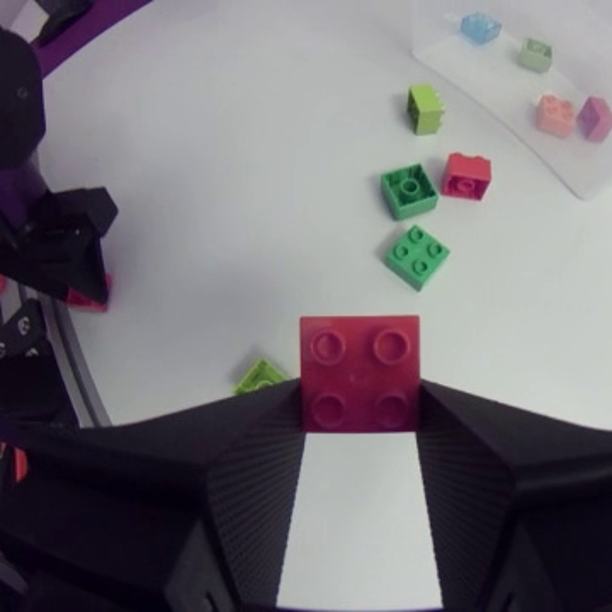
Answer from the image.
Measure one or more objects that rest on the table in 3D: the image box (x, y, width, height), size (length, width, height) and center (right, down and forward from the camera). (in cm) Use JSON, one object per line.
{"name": "green toy brick", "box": [386, 226, 63, 65], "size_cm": [3.4, 3.1, 2.3], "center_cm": [7.5, -3.1, 25.3]}
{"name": "green toy brick", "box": [382, 165, 57, 54], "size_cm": [3.8, 3.7, 2.4], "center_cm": [7.3, -8.1, 26.6]}
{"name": "lime green toy brick", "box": [408, 85, 36, 49], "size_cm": [3.3, 2.3, 3.1], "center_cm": [9.3, -15.9, 27.9]}

